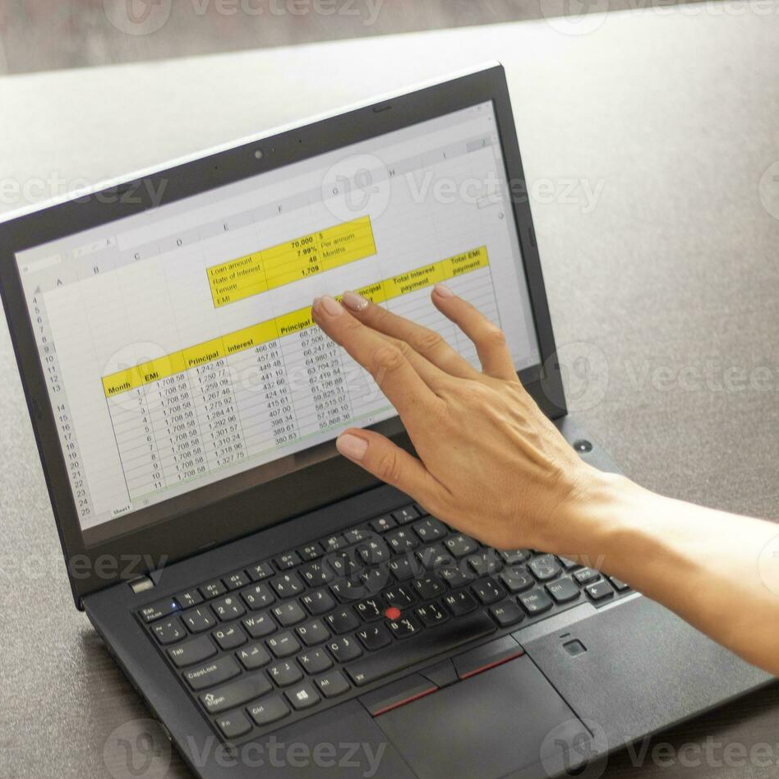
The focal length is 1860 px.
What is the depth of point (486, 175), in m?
1.135
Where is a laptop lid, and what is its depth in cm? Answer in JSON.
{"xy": [233, 325], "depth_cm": 108.9}
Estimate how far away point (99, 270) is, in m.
1.056
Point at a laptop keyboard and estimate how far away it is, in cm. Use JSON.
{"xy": [351, 615], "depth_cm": 105.5}
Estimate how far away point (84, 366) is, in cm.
105.9
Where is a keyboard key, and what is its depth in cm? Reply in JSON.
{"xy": [420, 647], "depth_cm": 104.8}
